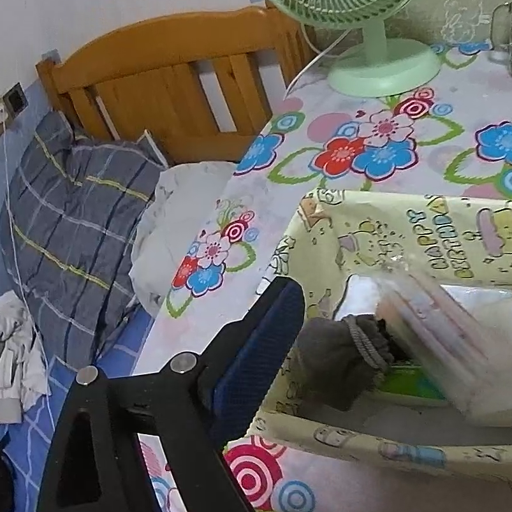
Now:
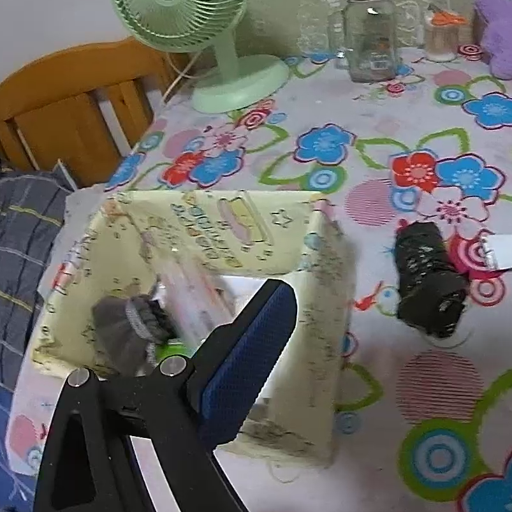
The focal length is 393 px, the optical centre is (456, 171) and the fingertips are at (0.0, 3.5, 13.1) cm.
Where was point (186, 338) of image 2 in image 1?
[435, 365]
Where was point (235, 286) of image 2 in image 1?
[456, 298]
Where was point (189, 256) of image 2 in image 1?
[414, 267]
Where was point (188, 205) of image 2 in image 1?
[433, 213]
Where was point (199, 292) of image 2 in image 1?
[449, 312]
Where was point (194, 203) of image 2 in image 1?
[442, 211]
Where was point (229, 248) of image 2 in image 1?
[466, 259]
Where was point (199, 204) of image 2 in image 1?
[450, 212]
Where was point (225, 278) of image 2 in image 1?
[442, 289]
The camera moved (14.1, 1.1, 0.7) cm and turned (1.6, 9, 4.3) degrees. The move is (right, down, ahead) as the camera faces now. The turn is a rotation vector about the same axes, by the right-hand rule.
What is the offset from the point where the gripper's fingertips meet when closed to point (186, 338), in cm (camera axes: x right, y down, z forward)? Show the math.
Match in image 1: (435, 365)
Lens distortion: too large to triangulate
Estimated depth: about 18.6 cm
Right of the camera: about -16.9 cm
Down from the camera: about 10.4 cm
From the fingertips = (right, down, depth) - fingertips = (-16.9, 10.4, 18.6) - (0.0, 3.5, 13.1) = (-16.9, 6.9, 5.5) cm
Would the fingertips close on that exact spot? no
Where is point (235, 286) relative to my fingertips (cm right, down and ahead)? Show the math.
Match in image 1: (456, 298)
Lens distortion: too large to triangulate
Estimated depth: about 27.0 cm
Right of the camera: about -17.8 cm
Down from the camera: about 9.3 cm
From the fingertips = (right, down, depth) - fingertips = (-17.8, 9.3, 27.0) - (0.0, 3.5, 13.1) = (-17.8, 5.8, 13.9) cm
Would the fingertips close on that exact spot? no
